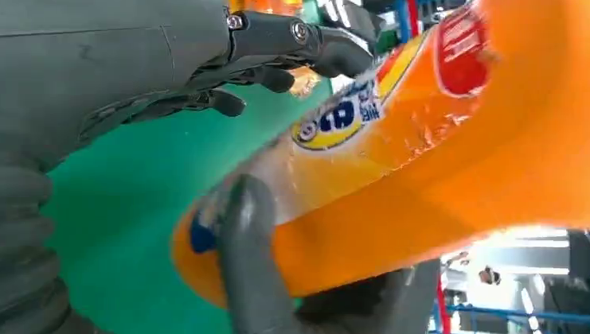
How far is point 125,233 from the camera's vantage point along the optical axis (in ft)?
0.934

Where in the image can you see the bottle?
(483,162)

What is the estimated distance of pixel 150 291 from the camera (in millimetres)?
304

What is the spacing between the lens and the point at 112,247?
0.273 metres

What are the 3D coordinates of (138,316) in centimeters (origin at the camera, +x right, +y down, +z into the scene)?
(-13.6, 13.1, 28.8)

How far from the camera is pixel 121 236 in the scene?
28.1 centimetres

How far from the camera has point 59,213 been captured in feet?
0.778

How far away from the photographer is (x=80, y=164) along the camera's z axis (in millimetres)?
255

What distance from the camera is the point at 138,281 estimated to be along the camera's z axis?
0.961ft

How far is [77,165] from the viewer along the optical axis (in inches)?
9.92
